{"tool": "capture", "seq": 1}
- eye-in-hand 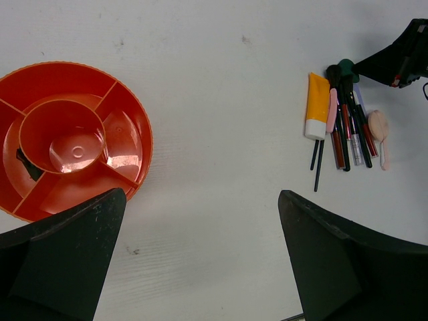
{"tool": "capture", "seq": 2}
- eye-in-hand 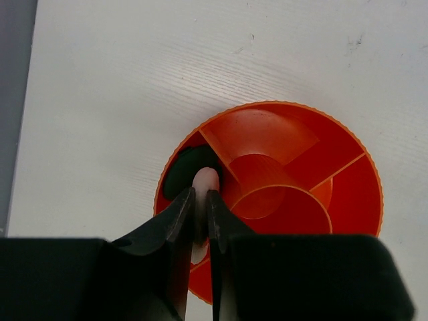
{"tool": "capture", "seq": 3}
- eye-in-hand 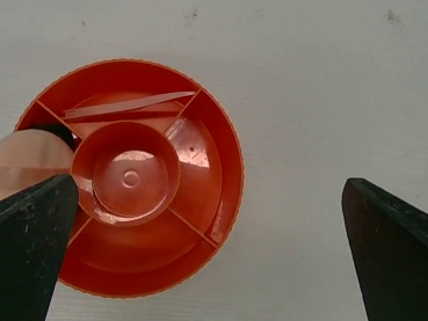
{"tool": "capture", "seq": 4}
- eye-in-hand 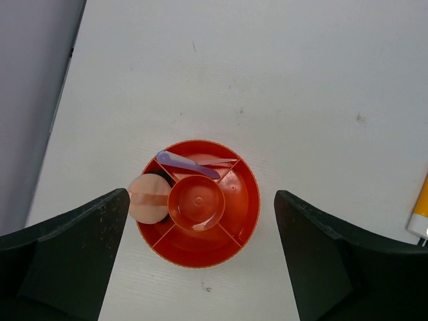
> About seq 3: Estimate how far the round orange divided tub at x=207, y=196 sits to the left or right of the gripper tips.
Left: 0.7 centimeters
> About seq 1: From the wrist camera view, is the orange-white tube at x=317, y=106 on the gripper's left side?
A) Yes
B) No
B
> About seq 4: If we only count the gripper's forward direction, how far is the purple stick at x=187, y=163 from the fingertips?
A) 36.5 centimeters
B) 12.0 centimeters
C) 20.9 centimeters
B
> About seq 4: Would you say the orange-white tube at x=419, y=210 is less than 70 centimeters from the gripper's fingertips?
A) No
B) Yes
B
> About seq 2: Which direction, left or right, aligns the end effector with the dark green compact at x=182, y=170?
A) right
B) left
B
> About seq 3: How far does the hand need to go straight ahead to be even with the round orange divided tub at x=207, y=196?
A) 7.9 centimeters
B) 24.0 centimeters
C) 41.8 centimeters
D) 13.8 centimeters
A
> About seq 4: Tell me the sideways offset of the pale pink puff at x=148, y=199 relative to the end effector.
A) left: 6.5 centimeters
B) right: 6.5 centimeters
A
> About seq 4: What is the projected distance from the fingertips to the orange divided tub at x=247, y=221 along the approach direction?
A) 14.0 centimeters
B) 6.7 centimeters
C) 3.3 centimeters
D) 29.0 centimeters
B
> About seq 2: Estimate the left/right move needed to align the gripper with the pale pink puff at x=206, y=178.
Right: 0.3 centimeters
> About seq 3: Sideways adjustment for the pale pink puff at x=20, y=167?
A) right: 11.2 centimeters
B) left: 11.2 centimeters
B
